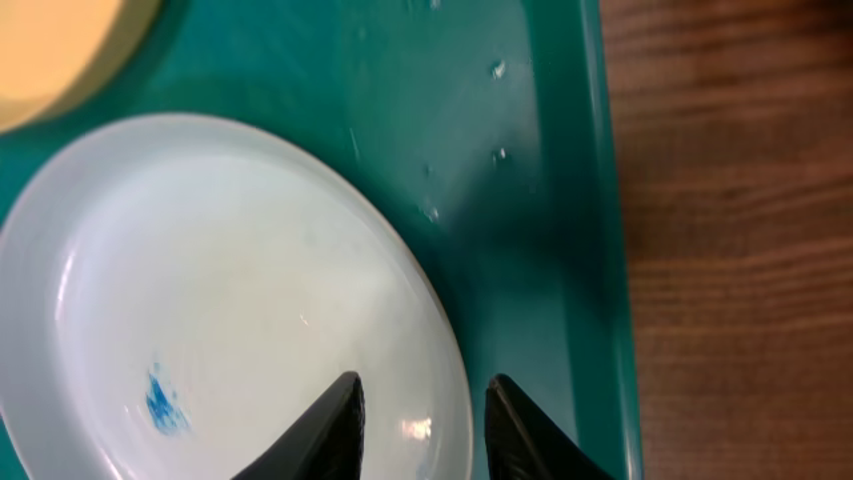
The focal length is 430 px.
[request] At what distance from the camera does the tray @ (x=440, y=94) appear? Roughly is fine. Tell me briefly.
[reply] That's 13 centimeters.
[request] What vertical correction in the tool frame aligns the tool tip with the tray @ (x=440, y=94)? Roughly is fine. Tell me briefly.
[reply] Around 6 centimeters up, I think.
